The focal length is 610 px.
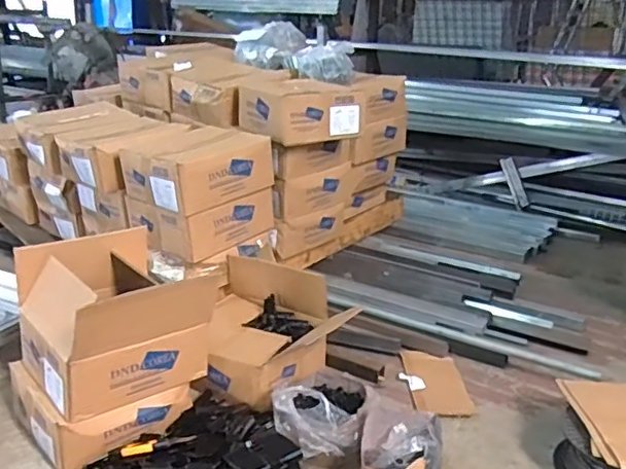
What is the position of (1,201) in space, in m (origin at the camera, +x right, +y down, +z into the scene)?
(-1.101, -0.118, 2.147)

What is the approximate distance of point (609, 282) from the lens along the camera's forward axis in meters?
2.153

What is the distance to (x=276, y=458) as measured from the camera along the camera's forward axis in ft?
3.940

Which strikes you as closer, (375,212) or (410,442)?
(410,442)

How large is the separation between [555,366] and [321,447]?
73.0 cm

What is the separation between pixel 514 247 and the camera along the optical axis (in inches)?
95.79

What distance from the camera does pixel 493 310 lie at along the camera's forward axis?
1838mm

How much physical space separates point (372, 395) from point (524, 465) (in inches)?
13.61

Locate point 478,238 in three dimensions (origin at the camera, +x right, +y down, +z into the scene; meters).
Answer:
(0.688, 0.015, 2.528)

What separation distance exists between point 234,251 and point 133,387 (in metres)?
0.514

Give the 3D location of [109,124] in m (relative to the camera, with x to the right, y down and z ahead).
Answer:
(-0.627, -0.338, 1.874)

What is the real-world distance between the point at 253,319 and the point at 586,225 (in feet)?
5.630

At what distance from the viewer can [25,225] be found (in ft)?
6.916

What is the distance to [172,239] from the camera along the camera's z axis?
1.580m

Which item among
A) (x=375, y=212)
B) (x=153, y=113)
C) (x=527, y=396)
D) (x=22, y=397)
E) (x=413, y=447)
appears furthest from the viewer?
(x=375, y=212)

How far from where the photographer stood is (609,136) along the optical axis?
265.3 centimetres

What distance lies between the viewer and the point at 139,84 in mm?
2063

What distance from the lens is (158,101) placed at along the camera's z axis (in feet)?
6.701

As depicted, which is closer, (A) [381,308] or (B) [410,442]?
(B) [410,442]

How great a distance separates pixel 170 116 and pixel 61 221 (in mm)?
495

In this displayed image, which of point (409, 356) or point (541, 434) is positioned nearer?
point (541, 434)

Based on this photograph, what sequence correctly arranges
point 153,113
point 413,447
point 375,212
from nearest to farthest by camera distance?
point 413,447 < point 153,113 < point 375,212

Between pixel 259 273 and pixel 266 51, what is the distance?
2.944 ft
